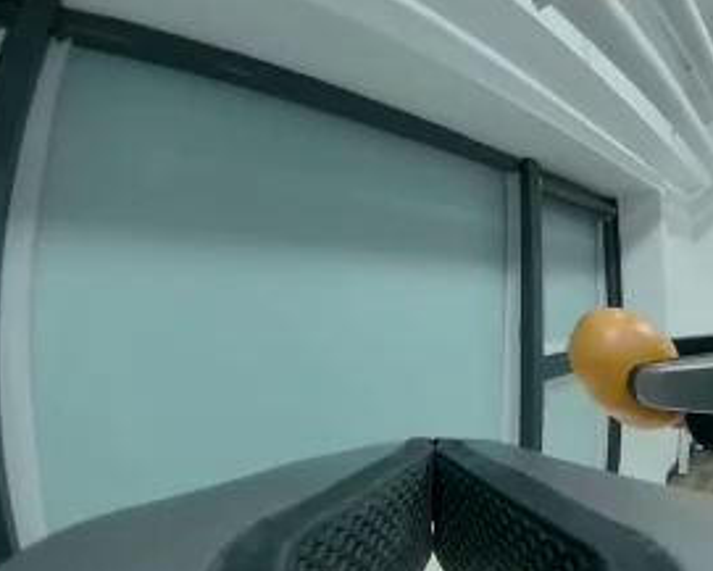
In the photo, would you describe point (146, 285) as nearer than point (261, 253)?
Yes

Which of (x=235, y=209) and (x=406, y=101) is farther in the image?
(x=406, y=101)

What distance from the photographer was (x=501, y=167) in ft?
5.00

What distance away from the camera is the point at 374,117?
3.873ft

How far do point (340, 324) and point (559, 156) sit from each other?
1.16 metres

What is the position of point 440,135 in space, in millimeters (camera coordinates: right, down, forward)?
(292, -539, 1329)

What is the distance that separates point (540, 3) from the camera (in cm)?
83.7

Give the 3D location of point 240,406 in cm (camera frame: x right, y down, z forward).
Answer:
(-29.8, 30.8, 100.7)

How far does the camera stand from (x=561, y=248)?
5.849 ft

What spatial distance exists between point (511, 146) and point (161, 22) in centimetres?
126.7

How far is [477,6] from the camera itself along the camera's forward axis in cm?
92.9

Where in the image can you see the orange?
(616,356)

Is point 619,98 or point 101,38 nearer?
point 101,38

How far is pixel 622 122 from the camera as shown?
1457 mm

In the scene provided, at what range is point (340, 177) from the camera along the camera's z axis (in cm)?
117.1

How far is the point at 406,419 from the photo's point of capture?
127.6cm

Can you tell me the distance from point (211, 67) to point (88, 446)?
943 millimetres

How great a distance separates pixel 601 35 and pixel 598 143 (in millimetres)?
574
